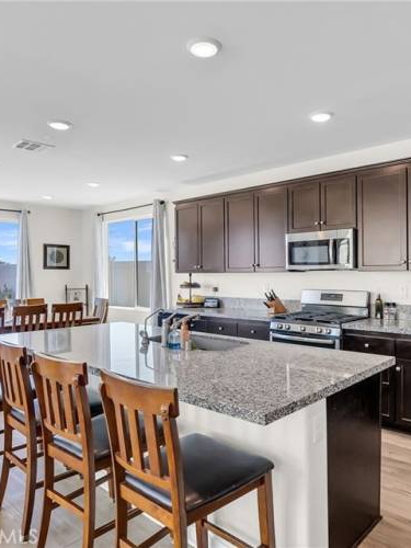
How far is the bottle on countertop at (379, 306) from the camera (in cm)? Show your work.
Edge pixels: (379, 293), (379, 319)
Real span ≈ 25.1 cm
Apparent span = 319 - 293 = 26 px
Focal length ≈ 420 px
Distance = focal length * real span / apparent span = 420 * 25.1 / 26 = 405.5 cm
